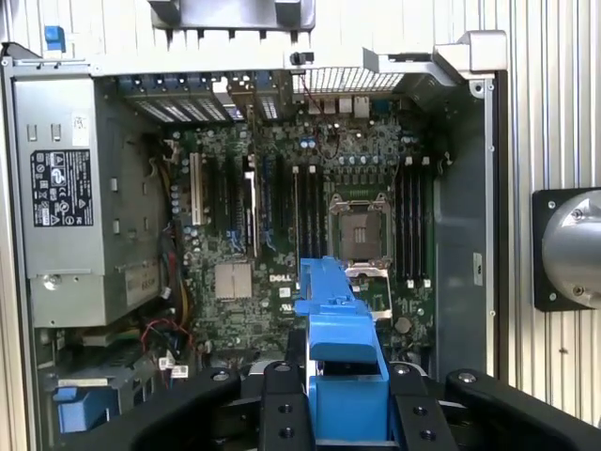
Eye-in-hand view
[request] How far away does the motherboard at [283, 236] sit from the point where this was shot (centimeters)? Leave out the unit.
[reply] 46.0
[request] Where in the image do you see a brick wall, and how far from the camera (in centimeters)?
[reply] Not found.
